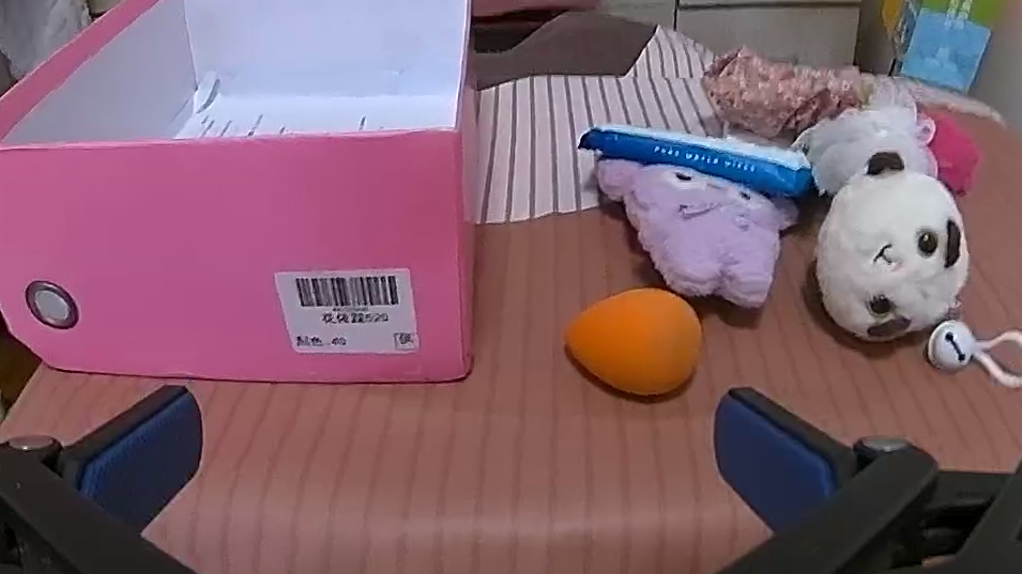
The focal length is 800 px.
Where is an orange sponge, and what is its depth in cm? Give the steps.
Location: (635, 341)
Endpoints: (565, 342), (701, 342)
Apparent span = 701 - 565 = 136 px
True span: about 5.2 cm
Depth = focal length * true span / apparent span = 800 * 5.2 / 136 = 30.6 cm
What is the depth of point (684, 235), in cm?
32.1
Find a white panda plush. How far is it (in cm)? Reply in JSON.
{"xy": [890, 245], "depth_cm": 28.1}
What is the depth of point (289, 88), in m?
0.545
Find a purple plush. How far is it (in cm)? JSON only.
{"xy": [712, 235], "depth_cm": 31.8}
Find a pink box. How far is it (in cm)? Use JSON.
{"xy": [230, 182], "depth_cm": 26.3}
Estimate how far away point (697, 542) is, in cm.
23.5
